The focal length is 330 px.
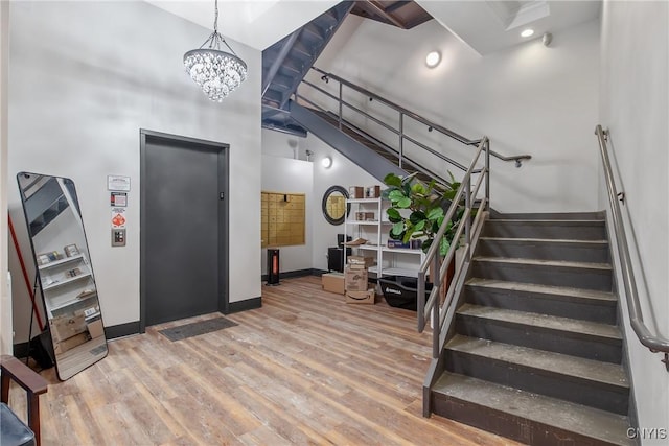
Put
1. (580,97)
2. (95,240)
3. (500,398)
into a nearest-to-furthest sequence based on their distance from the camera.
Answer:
1. (500,398)
2. (95,240)
3. (580,97)

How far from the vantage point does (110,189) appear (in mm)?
3383

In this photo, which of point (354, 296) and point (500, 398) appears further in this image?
point (354, 296)

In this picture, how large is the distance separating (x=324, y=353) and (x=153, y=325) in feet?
7.09

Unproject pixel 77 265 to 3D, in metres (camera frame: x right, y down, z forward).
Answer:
(-2.43, 0.41, 3.08)

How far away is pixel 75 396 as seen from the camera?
236 cm

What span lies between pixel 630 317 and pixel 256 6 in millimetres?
4384

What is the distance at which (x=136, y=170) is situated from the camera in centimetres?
356

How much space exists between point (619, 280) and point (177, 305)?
4351 mm

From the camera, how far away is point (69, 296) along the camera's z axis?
2.95 meters

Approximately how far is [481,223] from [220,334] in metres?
3.04

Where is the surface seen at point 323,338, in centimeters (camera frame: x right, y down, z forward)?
(-12, 125, 352)

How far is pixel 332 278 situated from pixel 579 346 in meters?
3.94

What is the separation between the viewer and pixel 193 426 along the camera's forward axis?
2.04 m

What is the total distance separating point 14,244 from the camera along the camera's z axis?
111 inches

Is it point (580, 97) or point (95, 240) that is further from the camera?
point (580, 97)

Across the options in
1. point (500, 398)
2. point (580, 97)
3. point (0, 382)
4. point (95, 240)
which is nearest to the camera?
point (0, 382)

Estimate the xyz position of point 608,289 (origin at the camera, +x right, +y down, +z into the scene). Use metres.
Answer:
(2.09, 0.51, 2.48)

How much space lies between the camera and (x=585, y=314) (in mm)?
2365

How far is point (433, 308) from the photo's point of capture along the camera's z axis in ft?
7.88

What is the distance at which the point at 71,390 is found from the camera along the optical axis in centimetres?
245

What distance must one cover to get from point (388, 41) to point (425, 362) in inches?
219
